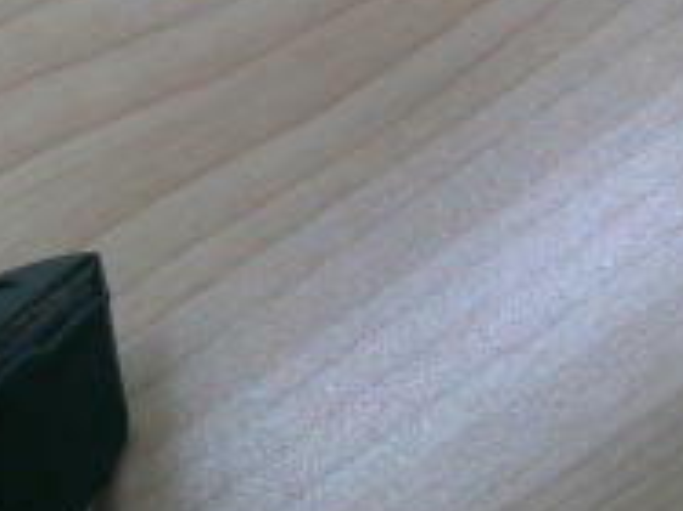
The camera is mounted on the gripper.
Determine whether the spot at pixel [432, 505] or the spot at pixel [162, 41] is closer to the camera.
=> The spot at pixel [432, 505]
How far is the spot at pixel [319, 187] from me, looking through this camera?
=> 11.4 centimeters
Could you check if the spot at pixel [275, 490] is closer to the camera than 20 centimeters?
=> Yes
